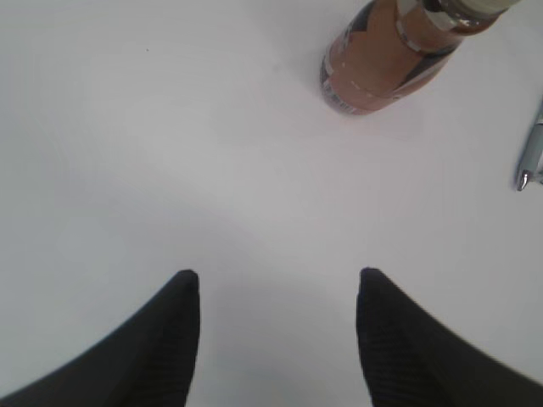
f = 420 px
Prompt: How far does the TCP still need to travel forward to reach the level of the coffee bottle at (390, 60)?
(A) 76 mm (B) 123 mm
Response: B

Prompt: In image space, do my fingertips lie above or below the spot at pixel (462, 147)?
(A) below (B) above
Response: A

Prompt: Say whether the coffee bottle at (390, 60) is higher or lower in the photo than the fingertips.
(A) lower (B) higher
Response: B

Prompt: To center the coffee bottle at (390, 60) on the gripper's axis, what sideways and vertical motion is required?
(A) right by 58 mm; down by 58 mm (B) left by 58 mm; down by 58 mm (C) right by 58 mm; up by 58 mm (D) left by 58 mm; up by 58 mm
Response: C

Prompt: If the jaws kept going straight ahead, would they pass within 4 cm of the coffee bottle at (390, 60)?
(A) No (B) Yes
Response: A

